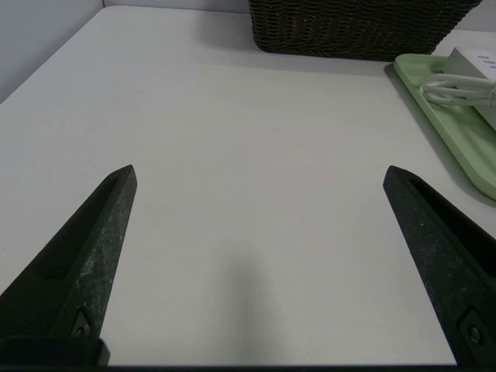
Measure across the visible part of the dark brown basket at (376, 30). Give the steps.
Actual size: about 23.9 cm
Opposite edges: (253, 30), (450, 30)
Size in pixels = 450 - 253 = 197 px
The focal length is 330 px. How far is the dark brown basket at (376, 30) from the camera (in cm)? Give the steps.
Distance = focal length * actual size / size in pixels = 330 * 23.9 / 197 = 40.0 cm
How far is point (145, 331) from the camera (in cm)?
17.7
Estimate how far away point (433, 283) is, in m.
0.090
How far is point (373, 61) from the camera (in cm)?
44.0
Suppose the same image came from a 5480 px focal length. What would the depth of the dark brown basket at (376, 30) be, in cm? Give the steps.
Distance = focal length * actual size / size in pixels = 5480 * 23.9 / 197 = 664.8 cm
